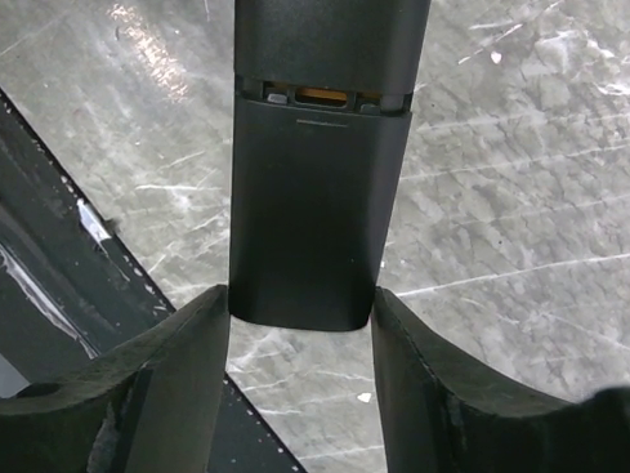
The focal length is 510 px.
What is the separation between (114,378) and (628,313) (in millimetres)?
372

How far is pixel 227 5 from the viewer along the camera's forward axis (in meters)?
0.281

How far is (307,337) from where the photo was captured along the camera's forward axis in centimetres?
35.3

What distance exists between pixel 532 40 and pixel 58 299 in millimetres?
338

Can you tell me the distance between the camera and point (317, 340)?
0.354m

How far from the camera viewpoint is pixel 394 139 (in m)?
0.115

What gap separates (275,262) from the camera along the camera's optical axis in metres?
0.130

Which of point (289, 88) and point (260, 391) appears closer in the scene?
point (289, 88)

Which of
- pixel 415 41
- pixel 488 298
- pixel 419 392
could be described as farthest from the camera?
pixel 488 298

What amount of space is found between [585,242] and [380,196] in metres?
0.267

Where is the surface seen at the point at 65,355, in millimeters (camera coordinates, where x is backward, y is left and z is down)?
(-349, 173, 82)

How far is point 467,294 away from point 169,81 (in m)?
0.234

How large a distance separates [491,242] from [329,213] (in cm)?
23.8

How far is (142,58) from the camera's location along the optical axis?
289 mm

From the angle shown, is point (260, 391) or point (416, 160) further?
point (260, 391)

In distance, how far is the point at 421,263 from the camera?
0.336 meters

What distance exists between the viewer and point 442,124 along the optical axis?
1.002ft

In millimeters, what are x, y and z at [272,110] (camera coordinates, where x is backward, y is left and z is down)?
(-110, 9, -27)

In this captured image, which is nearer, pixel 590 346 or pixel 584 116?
pixel 584 116

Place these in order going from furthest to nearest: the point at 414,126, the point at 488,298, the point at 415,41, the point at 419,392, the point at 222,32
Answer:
the point at 488,298 > the point at 414,126 > the point at 222,32 > the point at 415,41 > the point at 419,392

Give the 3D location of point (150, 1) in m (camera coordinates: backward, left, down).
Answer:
(-0.279, 0.092, -0.130)

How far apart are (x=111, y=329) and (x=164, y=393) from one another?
0.282 m

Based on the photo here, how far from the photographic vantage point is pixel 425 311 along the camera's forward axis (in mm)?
348
